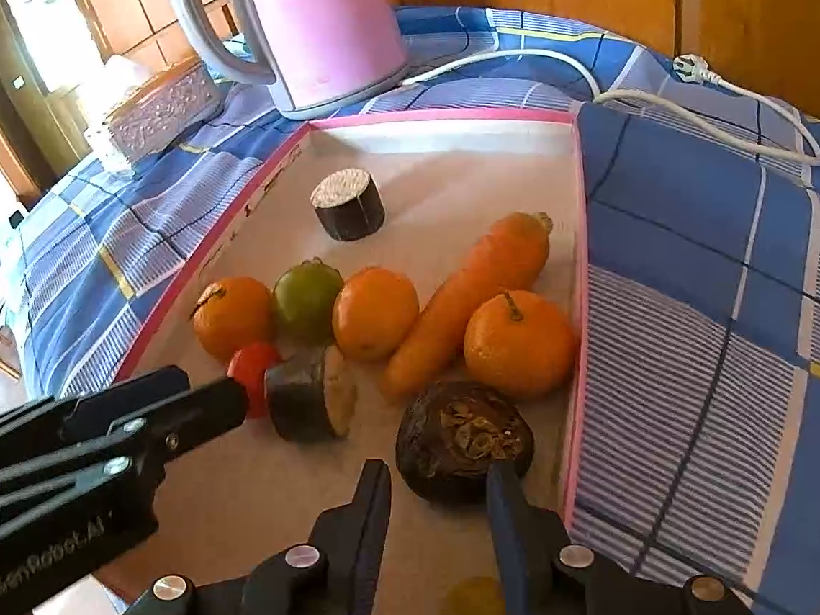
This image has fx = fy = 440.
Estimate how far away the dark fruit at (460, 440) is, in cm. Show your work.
Actual size: about 4.2 cm
Edge pixels: (402, 480), (514, 405)
Size in pixels = sqrt((514 - 402)^2 + (480 - 405)^2) = 135 px
Distance from the camera = focal length * actual size / size in pixels = 440 * 4.2 / 135 = 13.7 cm
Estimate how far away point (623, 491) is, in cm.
13.4
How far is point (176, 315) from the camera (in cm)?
19.2
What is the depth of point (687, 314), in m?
0.172
